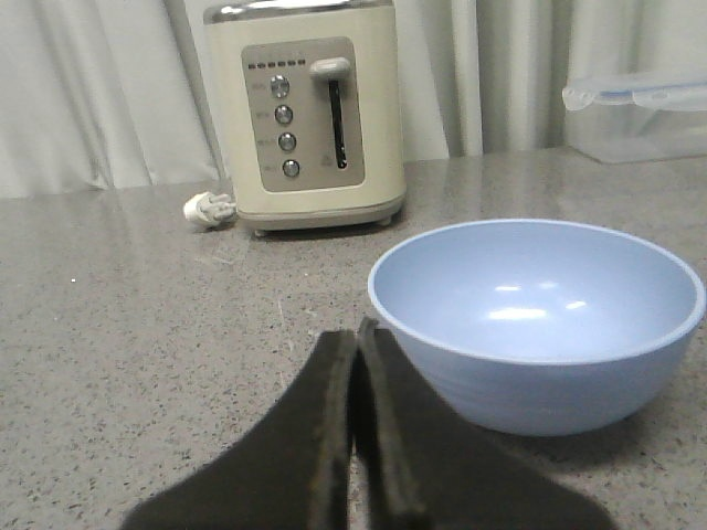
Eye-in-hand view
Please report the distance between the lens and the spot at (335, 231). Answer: 47.1 cm
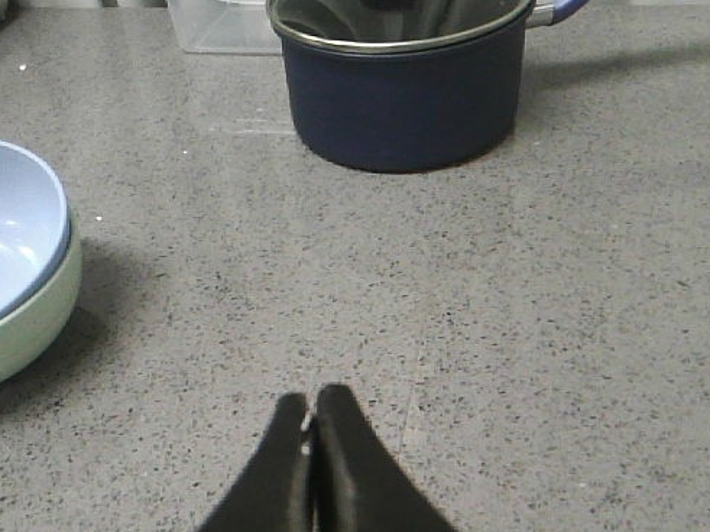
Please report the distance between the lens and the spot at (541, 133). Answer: 48.6 cm
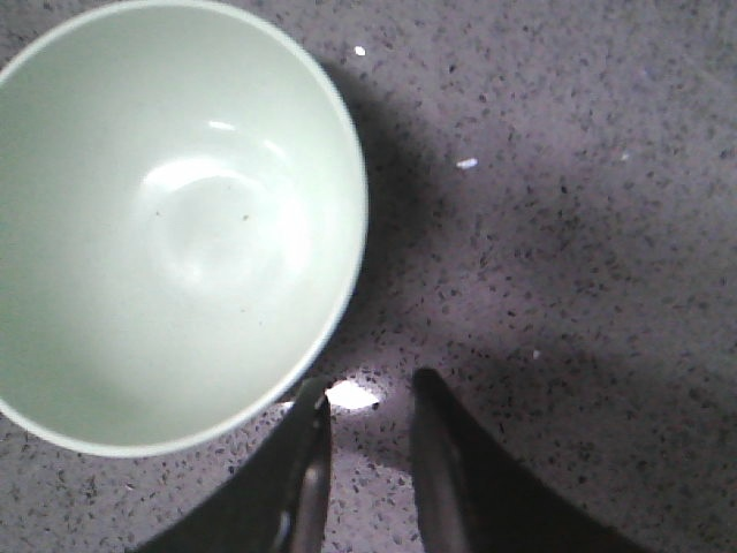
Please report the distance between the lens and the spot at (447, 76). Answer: 21.0 cm
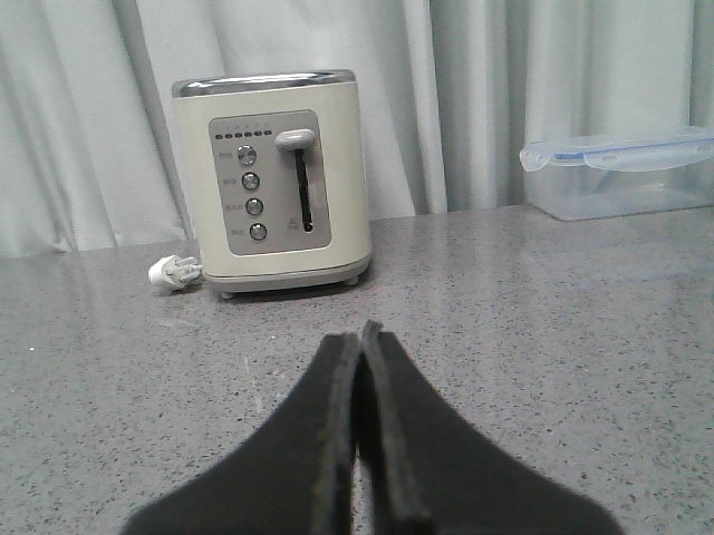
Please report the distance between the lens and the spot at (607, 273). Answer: 45.2 cm
